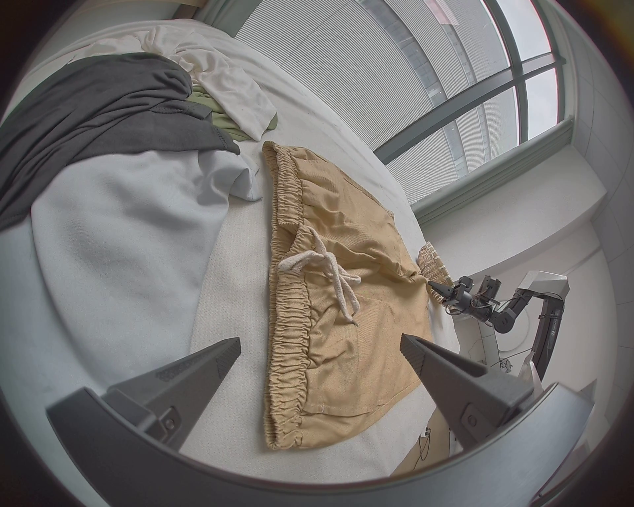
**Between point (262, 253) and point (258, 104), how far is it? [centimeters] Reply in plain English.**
Point (258, 104) and point (262, 253) sit about 24.6 centimeters from each other.

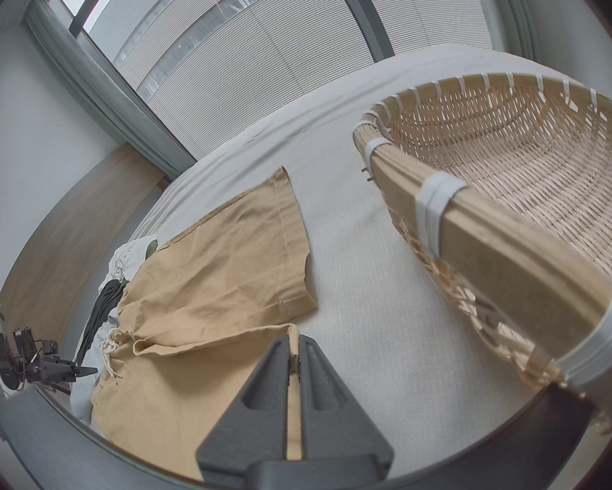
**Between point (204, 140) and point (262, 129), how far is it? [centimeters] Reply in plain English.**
Point (262, 129) and point (204, 140) sit about 72.3 centimeters from each other.

